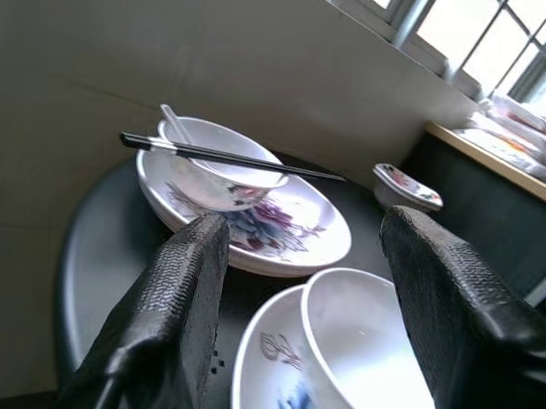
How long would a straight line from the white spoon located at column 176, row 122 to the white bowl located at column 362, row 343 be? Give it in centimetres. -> roughly 25.2 cm
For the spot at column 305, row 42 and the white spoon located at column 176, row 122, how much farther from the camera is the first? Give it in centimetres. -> roughly 20.4 cm
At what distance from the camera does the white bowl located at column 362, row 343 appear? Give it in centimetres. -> roughly 25.8 cm
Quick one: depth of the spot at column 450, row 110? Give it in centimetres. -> roughly 80.7 cm
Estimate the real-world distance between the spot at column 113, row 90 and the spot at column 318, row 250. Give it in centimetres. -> roughly 33.9 cm
